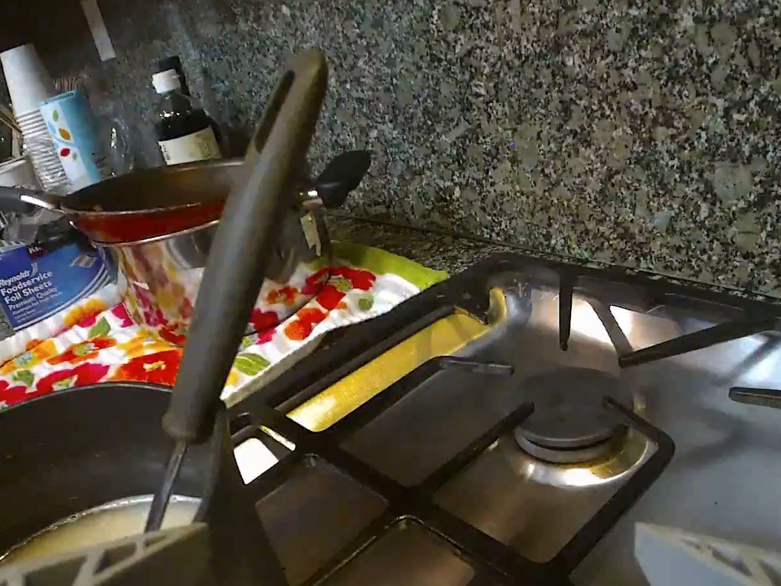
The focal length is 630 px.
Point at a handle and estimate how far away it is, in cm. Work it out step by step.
Pixel: (238, 256)
Endpoints: (173, 439), (314, 49)
Size in the image = sqrt((314 - 173)**2 + (439 - 49)**2) = 415 px
Actual size ~ 12.4 cm
Depth = focal length * actual size / size in the image = 630 * 12.4 / 415 = 18.8 cm
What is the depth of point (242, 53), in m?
0.736
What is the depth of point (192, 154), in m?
0.754
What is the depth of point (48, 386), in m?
0.518
